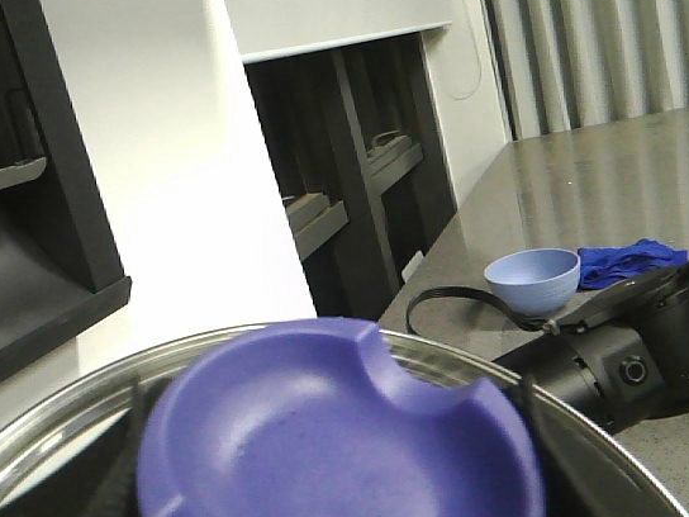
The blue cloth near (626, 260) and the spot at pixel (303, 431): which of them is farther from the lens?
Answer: the blue cloth near (626, 260)
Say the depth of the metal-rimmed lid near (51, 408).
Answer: 8 inches
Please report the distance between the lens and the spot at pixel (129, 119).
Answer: 24 inches
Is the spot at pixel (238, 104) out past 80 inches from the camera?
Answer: no
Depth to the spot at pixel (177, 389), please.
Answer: 4 inches
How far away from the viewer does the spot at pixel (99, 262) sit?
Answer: 19 inches
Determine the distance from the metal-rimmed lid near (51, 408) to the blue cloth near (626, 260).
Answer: 39 inches
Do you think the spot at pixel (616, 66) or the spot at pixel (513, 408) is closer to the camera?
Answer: the spot at pixel (513, 408)
